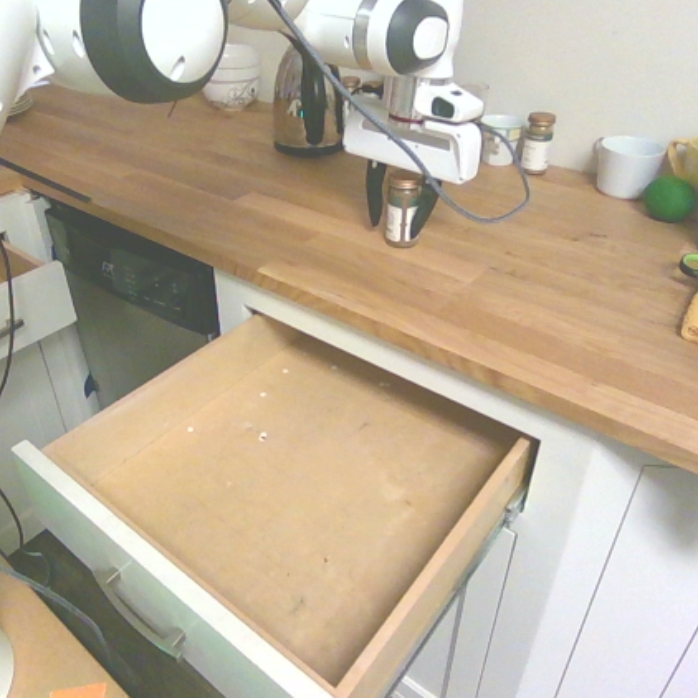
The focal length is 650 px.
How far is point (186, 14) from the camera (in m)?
0.396
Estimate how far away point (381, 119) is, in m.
0.875
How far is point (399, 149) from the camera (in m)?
0.871
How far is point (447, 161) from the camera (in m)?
0.830
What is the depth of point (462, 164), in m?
0.815
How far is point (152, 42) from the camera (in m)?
0.393
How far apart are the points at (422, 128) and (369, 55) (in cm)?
14.5
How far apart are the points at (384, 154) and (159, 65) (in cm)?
52.8
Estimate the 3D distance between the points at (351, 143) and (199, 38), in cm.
53.0
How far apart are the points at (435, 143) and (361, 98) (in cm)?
13.6
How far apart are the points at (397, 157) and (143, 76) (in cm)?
52.7
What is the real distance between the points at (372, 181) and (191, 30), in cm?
54.8
